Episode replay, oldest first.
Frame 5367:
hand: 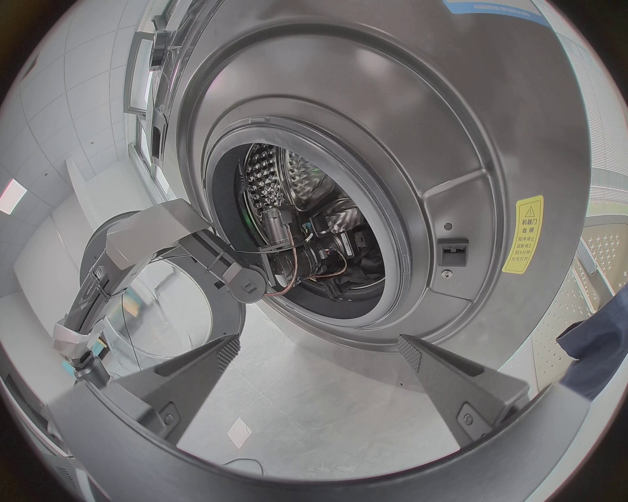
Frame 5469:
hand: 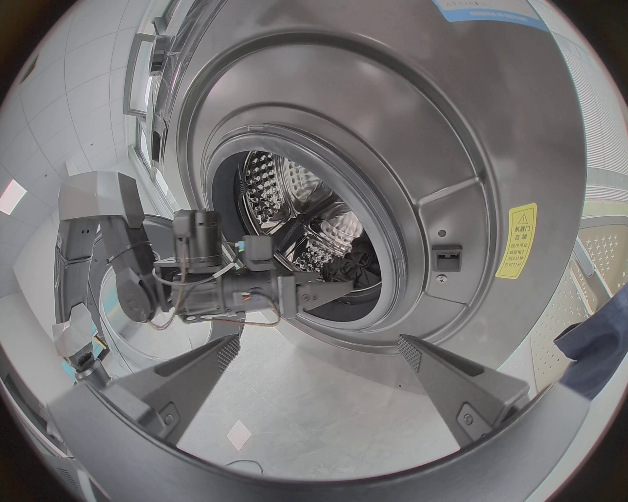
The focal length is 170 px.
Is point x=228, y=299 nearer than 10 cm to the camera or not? No
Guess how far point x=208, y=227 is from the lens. 16 cm
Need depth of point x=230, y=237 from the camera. 31 cm
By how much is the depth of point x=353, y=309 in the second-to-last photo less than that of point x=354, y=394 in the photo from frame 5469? 13 cm
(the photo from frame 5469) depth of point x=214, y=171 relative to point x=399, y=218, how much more 7 cm
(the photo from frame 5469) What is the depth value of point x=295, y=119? 10 cm
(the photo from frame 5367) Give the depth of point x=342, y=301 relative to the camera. 31 cm
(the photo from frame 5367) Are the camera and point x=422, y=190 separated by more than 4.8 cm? Yes
